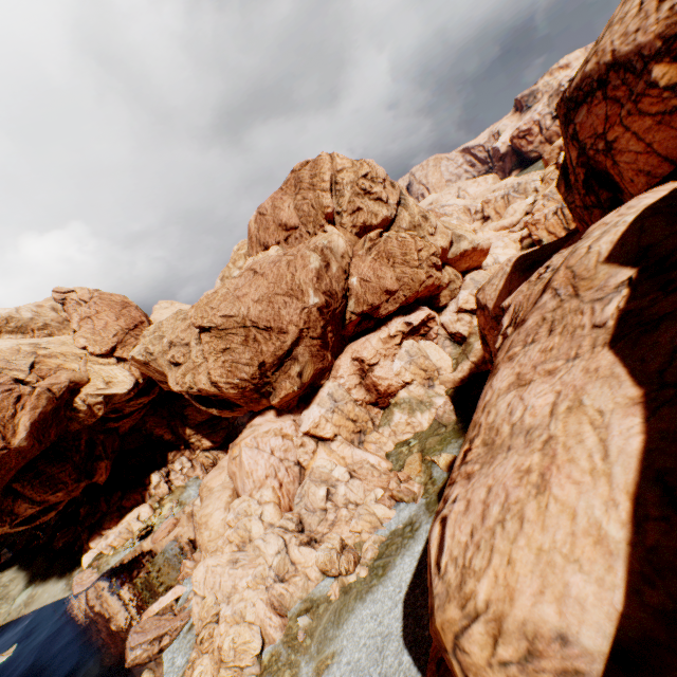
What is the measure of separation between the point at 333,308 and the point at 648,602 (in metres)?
35.6

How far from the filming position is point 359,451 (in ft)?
122

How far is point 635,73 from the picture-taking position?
34.5 ft

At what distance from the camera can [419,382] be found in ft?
138

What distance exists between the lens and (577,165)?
46.6 feet

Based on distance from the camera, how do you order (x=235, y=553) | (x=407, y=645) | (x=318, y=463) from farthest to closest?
(x=318, y=463)
(x=235, y=553)
(x=407, y=645)

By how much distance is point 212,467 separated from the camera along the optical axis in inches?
2608

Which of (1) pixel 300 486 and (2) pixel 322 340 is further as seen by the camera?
(2) pixel 322 340

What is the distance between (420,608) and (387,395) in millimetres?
23383

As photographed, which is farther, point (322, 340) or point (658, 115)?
point (322, 340)

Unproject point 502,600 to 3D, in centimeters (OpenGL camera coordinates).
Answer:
(280, -446, -576)

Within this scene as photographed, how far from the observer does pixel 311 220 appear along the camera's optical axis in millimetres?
44375

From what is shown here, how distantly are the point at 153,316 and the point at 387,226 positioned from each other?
5480cm

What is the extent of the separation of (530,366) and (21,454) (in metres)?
53.2

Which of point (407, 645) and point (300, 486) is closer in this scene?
point (407, 645)

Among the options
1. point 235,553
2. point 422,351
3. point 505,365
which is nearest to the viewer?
point 505,365

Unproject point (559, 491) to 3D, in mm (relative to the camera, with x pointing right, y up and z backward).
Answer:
(3922, -2718, -6020)

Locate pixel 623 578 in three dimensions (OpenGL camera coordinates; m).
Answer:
(3.99, -3.35, -4.73)

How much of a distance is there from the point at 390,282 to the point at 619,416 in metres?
36.8

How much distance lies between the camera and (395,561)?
23.8m

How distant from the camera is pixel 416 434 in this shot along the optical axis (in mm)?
38562

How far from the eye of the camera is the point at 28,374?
4322 centimetres

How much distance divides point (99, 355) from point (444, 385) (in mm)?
50500
